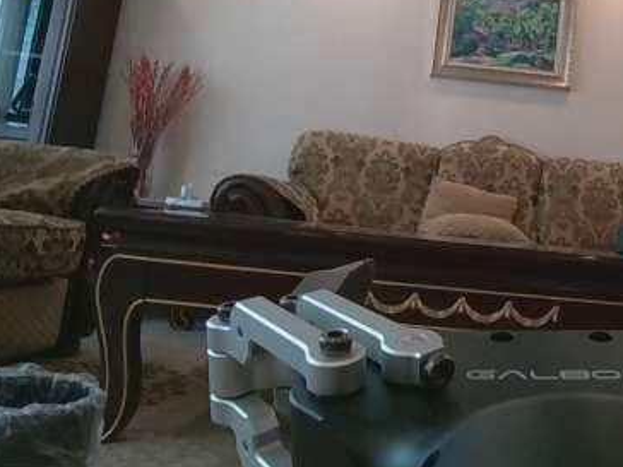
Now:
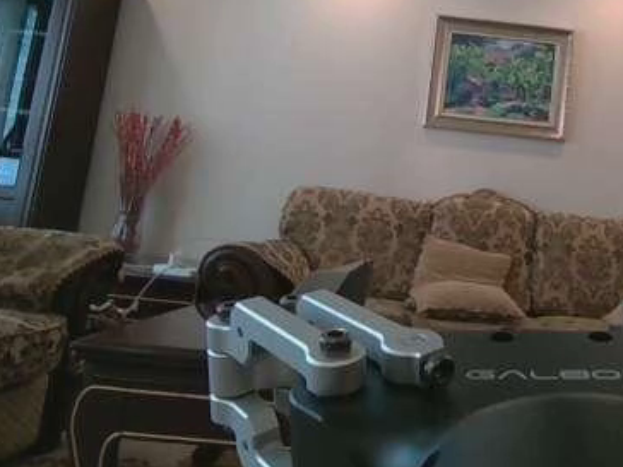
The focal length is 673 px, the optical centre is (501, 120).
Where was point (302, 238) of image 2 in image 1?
[310, 180]
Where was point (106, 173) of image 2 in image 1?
[117, 120]
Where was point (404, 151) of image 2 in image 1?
[411, 99]
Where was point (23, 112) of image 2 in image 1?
[35, 55]
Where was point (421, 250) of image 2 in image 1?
[429, 191]
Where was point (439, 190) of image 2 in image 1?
[445, 137]
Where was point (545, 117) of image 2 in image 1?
[550, 66]
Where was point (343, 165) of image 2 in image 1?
[351, 112]
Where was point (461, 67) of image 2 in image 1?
[467, 18]
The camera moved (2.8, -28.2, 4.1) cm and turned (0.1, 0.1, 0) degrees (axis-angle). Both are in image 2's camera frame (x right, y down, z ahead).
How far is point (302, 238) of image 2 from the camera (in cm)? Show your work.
Match in image 1: (310, 180)
Lens distortion: small
With the camera's turn undone = (310, 180) rotated by (-0.1, -0.1, 0) degrees = (309, 181)
Disparity in y = 181 - 238 = -57 px
Pixels from centre = 181 - 120 = 61 px
Depth = (focal length * move down - pixels from centre * move ahead) / disparity = (673 * (-28.2) - 61 * 4.1) / (-57) = (-18978.6 - 250.1) / (-57) = -19228.7 / (-57) = 337.3 cm
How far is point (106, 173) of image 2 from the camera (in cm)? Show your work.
Match in image 1: (117, 120)
Lens distortion: small
With the camera's turn undone = (117, 120) rotated by (-0.1, -0.1, 0) degrees = (115, 121)
Disparity in y = 121 - 173 = -52 px
Pixels from centre = 121 - 120 = 1 px
Depth = (focal length * move down - pixels from centre * move ahead) / disparity = (673 * (-28.2) - 1 * 4.1) / (-52) = (-18978.6 - 4.1) / (-52) = -18982.7 / (-52) = 365.1 cm
